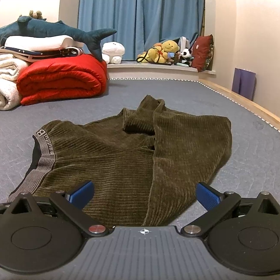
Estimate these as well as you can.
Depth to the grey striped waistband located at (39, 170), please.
about 30 centimeters
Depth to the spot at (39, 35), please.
about 79 centimeters
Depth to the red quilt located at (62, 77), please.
about 79 centimeters
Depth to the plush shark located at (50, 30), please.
about 80 centimeters
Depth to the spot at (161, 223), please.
about 21 centimeters
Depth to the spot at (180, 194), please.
about 24 centimeters
